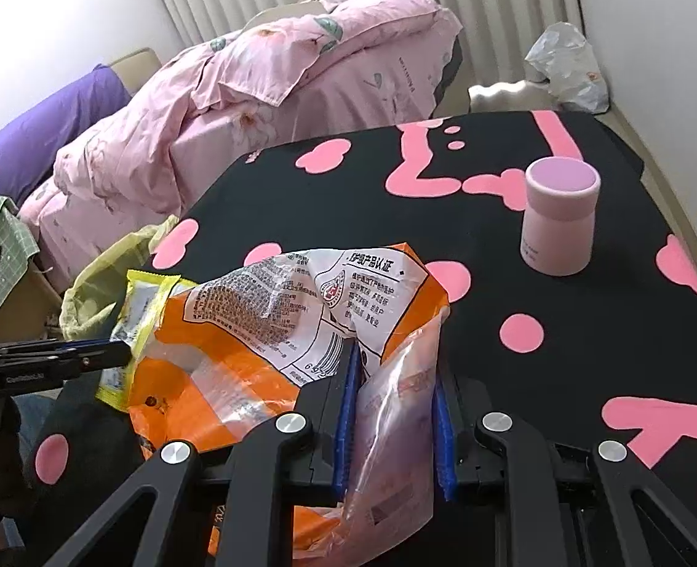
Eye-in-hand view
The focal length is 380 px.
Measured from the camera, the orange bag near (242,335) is sixteen centimetres away.
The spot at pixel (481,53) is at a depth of one hundred eighty-one centimetres.
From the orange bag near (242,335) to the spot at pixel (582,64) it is one hundred eighty-two centimetres.
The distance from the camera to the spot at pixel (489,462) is seven centimetres.
